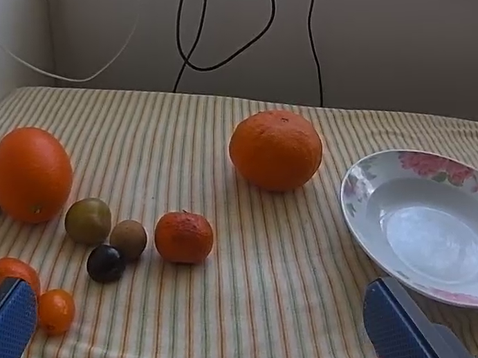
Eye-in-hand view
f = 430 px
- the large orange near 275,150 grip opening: 2.9 inches
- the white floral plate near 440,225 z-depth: 12.1 inches
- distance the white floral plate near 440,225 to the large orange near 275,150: 6.1 inches
